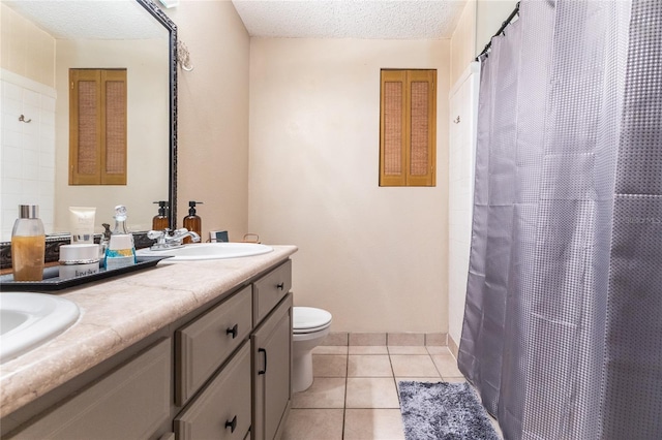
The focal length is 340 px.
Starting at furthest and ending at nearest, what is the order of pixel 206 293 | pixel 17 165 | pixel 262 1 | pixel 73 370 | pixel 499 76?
pixel 262 1 > pixel 499 76 > pixel 17 165 > pixel 206 293 > pixel 73 370

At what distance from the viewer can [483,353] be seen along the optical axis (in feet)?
5.61

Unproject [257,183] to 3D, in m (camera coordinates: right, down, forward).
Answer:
(-0.57, -0.28, 2.60)

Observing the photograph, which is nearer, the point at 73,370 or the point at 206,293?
the point at 73,370

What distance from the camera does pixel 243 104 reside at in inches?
96.9

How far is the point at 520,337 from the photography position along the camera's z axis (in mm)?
1280

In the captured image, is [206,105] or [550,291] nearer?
[550,291]

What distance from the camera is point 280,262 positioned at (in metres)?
1.42

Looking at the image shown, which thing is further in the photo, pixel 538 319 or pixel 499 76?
pixel 499 76

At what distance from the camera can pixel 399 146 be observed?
256 centimetres

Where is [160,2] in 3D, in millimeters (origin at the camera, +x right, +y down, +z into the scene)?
(-739, -945, 1460)

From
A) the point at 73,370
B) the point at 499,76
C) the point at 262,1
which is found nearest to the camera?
the point at 73,370

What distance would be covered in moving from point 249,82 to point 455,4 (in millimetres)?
1525

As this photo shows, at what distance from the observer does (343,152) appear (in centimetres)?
257

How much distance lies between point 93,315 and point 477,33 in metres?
2.36

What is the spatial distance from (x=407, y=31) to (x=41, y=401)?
2.76 m

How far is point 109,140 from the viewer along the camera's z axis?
44.9 inches

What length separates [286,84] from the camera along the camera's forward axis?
259 cm

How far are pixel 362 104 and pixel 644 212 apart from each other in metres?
2.05

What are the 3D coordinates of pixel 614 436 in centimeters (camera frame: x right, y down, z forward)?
(66, 51, 79)

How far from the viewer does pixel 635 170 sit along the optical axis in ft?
2.51

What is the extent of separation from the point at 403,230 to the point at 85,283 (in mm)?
2142

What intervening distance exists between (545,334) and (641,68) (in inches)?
30.1
